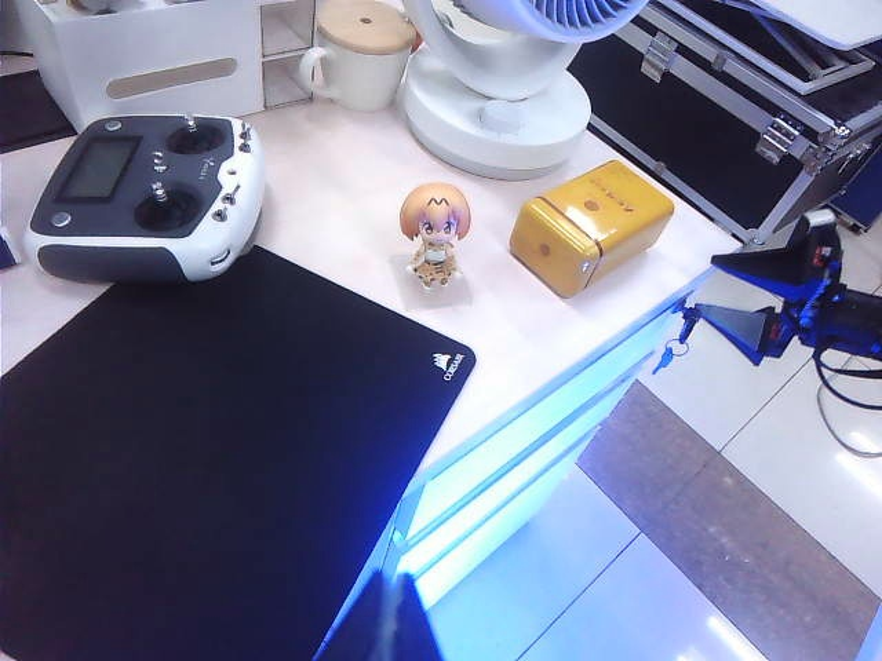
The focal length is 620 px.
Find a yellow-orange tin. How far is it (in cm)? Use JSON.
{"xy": [573, 233], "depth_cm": 53.4}
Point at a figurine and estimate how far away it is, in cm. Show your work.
Location: (436, 214)
Edges: (427, 183), (449, 282)
Apparent span = √((449 − 427)² + (282 − 183)²) = 101 px
True span ≈ 8.3 cm
Depth = focal length × true span / apparent span = 620 × 8.3 / 101 = 51.0 cm
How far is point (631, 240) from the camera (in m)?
0.56
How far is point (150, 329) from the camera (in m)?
0.46
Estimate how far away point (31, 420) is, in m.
0.40
